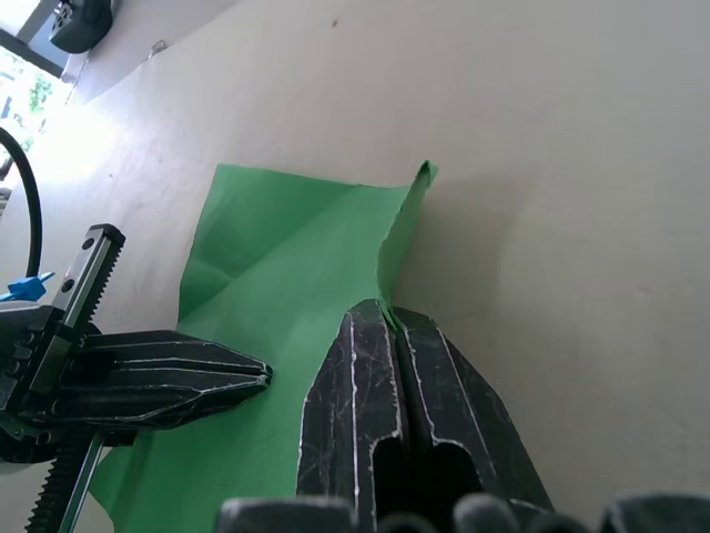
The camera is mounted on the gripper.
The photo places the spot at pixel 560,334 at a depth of 3.7 inches.
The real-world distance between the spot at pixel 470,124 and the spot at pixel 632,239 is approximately 2.2 inches.
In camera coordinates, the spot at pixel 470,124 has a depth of 5.0 inches.
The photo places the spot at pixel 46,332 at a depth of 5.9 inches.
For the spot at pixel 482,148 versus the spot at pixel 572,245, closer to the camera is the spot at pixel 572,245.
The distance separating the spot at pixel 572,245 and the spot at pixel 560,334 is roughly 0.8 inches.
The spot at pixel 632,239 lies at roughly 3.6 inches from the camera.
